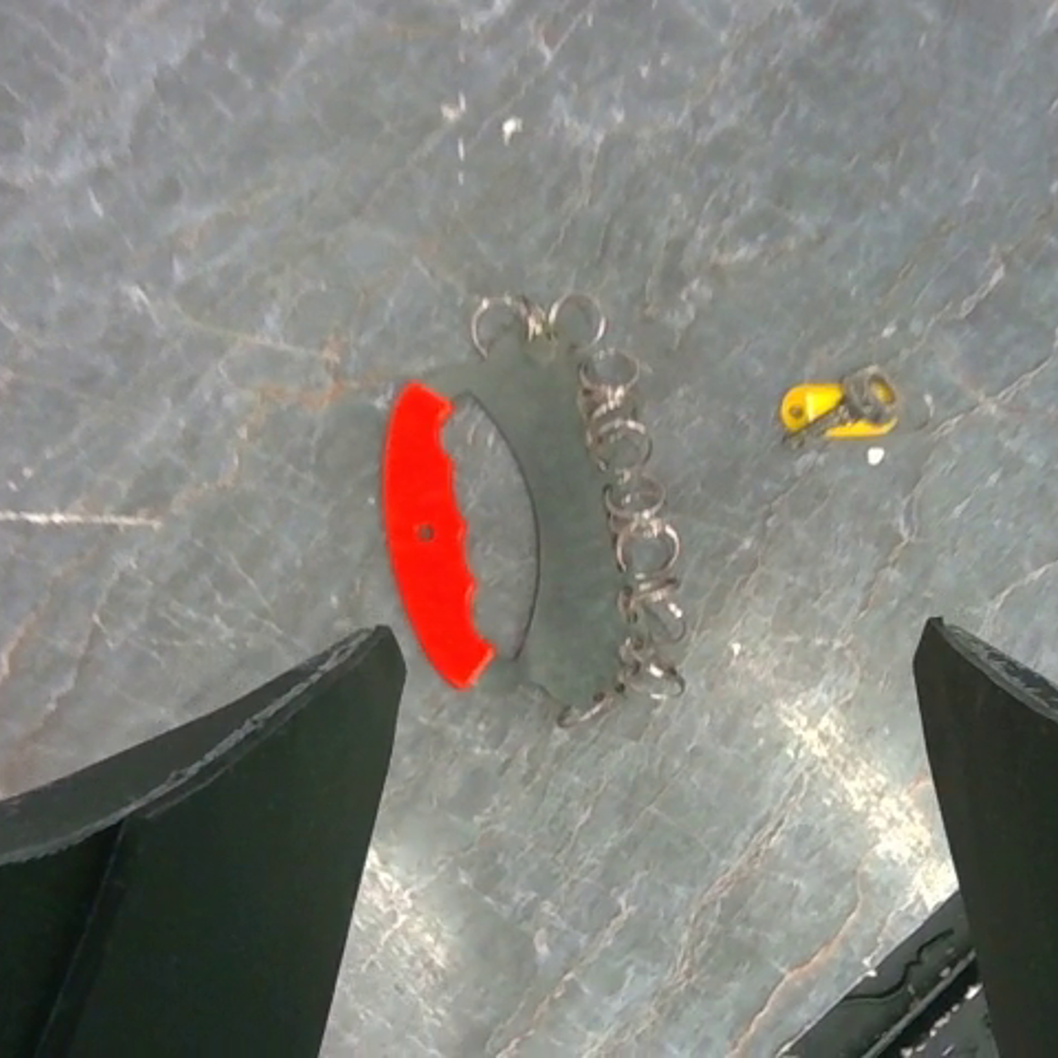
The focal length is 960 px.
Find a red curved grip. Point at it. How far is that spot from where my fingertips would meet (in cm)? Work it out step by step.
Where the fingertips would meet: pixel (658, 650), depth ~ 14.9 cm
Red curved grip: pixel (424, 527), depth ~ 35.6 cm
Ahead = object depth - fingertip depth = 35.6 - 14.9 = 20.7 cm
Right of the fingertips ~ -9.0 cm
Down from the fingertips ~ -2.0 cm
Distance = sqrt(ahead**2 + right**2 + down**2) = sqrt(20.7**2 + (-9.0)**2 + (-2.0)**2) = 22.7 cm
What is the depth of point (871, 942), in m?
0.352
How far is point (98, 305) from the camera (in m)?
0.357
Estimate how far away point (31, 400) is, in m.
0.347
